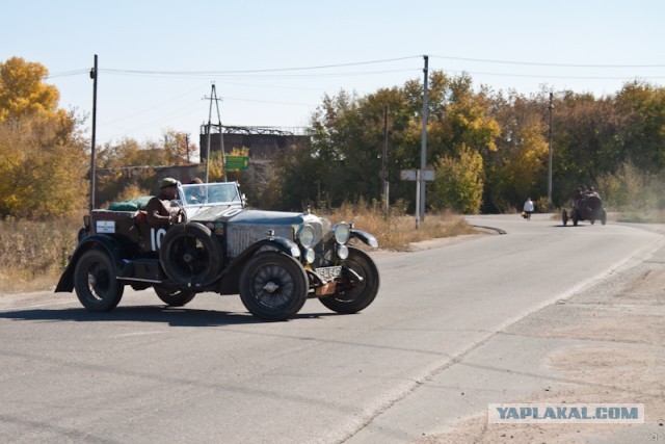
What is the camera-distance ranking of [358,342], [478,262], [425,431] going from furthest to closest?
[478,262], [358,342], [425,431]

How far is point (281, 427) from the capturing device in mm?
6695

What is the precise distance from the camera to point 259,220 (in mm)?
12758

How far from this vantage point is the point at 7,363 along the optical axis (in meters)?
9.10

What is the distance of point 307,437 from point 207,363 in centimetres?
287

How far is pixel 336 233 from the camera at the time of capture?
13016 mm

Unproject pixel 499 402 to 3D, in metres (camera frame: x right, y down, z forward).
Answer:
(1.36, 1.48, 7.63)

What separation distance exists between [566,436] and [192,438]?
8.56ft

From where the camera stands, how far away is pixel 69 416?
6930 mm

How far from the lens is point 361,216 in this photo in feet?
112

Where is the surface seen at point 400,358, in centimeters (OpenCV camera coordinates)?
(70, 139, 956)

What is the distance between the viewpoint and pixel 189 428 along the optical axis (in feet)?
21.8

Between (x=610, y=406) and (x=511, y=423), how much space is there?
101 centimetres

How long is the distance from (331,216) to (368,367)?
75.6 ft

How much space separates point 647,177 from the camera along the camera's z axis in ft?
222

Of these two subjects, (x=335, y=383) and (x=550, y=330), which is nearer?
(x=335, y=383)

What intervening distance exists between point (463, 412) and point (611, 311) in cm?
725

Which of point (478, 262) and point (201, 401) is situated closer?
point (201, 401)

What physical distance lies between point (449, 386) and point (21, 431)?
368cm

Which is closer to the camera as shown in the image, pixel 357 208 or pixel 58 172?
pixel 357 208

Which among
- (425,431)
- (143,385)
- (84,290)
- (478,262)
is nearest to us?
(425,431)

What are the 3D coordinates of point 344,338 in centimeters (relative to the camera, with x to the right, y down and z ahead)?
(14, 135, 1087)

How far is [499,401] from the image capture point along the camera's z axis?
7.67 meters
